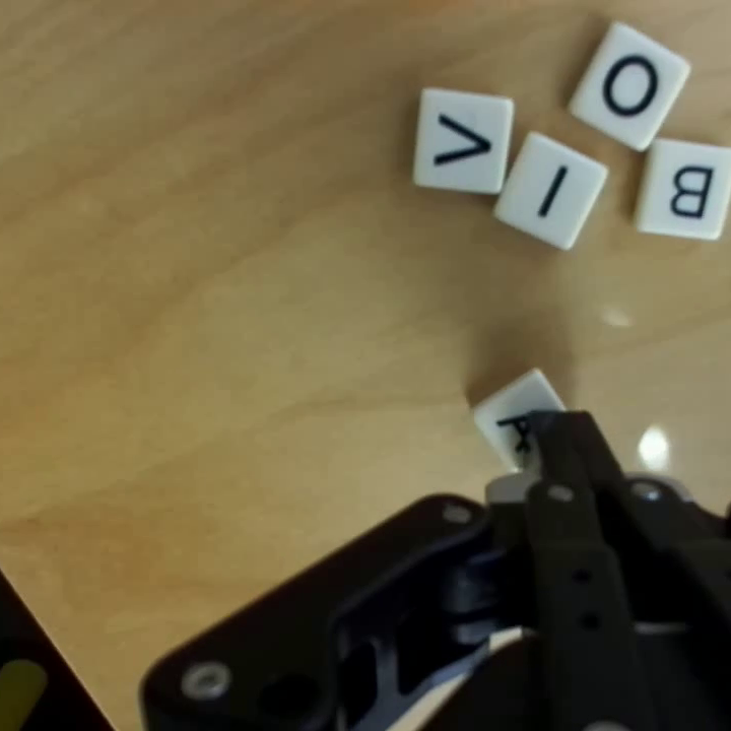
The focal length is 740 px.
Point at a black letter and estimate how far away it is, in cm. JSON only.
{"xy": [625, 62], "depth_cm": 14.6}
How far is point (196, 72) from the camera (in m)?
0.146
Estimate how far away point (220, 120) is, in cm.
14.9
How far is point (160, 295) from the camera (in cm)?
16.0
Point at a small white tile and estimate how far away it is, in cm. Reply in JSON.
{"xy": [558, 176], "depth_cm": 15.2}
